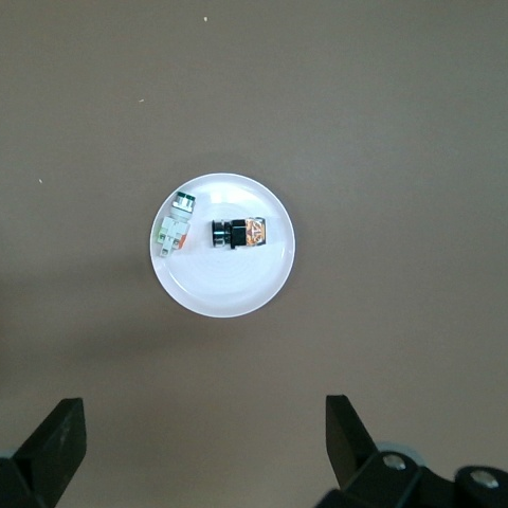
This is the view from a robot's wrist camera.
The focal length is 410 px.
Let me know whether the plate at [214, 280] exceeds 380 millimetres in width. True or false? False
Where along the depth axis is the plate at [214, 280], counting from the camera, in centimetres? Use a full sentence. The plate at [214, 280] sits 54.2 centimetres from the camera.
